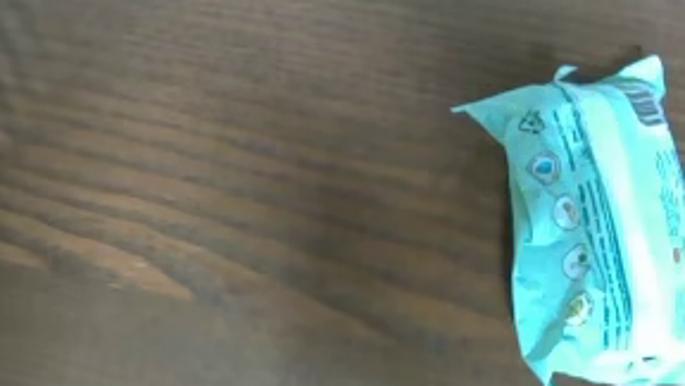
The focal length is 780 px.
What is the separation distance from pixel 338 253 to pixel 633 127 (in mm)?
114

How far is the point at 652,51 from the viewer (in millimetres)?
329

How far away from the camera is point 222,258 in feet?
0.98

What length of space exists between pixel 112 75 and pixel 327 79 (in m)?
0.09

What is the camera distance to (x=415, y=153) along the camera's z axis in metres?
0.31

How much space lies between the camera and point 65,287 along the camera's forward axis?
0.30 m

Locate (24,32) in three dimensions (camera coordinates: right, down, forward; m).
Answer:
(-0.141, -0.071, 0.336)

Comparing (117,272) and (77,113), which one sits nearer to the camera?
(117,272)

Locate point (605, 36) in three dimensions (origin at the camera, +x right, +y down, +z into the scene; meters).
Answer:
(0.107, -0.063, 0.331)

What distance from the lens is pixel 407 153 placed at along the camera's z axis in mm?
315

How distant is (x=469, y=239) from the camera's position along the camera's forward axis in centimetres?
30.2

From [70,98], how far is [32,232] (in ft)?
0.20

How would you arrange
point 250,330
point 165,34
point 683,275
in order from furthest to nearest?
point 165,34
point 250,330
point 683,275

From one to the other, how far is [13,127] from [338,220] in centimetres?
14.4

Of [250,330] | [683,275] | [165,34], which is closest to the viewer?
[683,275]

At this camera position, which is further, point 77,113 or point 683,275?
point 77,113

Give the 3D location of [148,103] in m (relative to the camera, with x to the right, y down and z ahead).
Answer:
(-0.082, -0.037, 0.323)

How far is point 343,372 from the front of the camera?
0.933ft

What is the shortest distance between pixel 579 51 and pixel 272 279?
157mm

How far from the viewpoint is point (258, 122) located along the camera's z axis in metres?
0.32

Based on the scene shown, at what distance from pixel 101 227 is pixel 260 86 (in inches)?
3.45

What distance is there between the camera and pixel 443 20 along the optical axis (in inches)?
13.20
